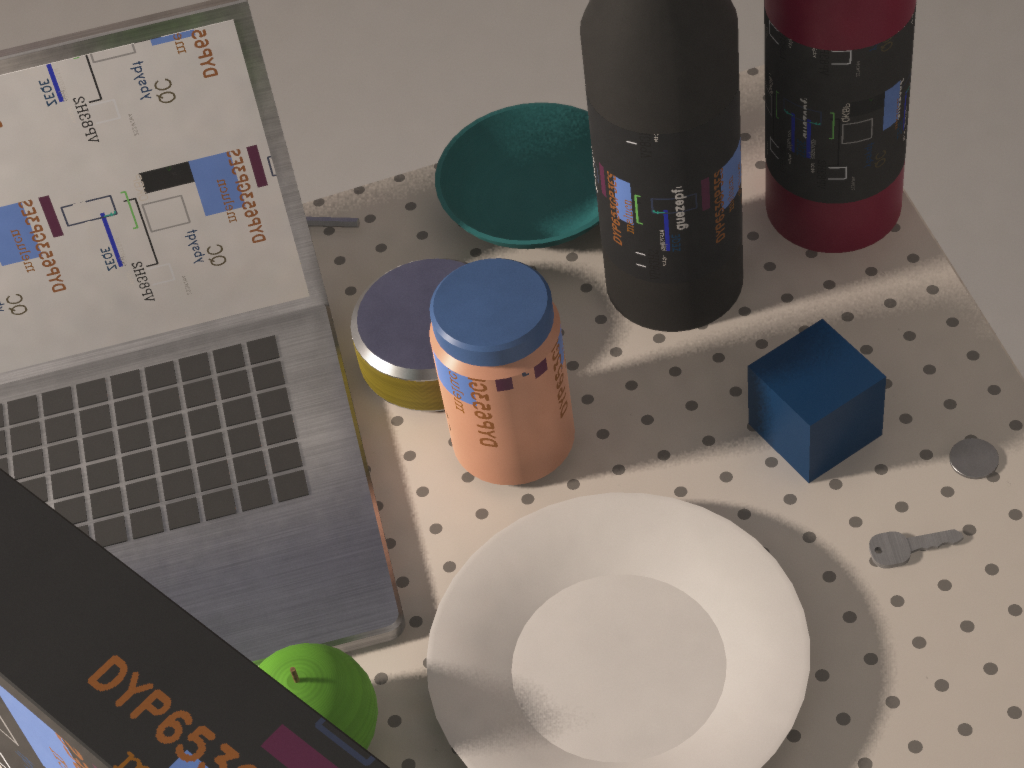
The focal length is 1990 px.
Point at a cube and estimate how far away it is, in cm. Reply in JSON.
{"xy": [816, 400], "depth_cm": 98.1}
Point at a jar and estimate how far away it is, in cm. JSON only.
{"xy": [502, 371], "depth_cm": 95.2}
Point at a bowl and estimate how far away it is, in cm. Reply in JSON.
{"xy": [521, 176], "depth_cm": 115.9}
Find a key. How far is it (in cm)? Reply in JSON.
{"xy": [904, 546], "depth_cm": 97.7}
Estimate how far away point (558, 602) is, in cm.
97.7
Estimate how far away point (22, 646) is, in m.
0.639
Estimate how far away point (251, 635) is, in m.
0.974
